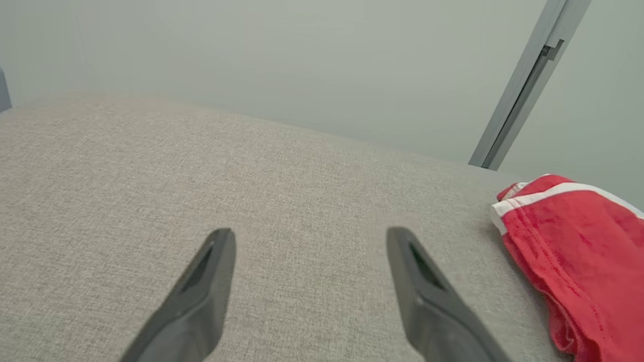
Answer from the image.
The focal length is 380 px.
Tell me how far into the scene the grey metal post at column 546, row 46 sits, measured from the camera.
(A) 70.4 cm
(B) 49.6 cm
A
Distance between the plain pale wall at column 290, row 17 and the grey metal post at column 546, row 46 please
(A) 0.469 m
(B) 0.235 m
A
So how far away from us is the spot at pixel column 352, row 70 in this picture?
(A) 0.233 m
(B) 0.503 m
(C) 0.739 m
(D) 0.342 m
C
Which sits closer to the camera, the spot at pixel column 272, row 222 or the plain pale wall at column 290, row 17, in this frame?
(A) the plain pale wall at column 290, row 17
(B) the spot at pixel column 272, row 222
B
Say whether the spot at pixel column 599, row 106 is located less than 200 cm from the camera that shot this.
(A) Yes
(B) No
A
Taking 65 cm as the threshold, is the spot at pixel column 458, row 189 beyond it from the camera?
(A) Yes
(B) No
B
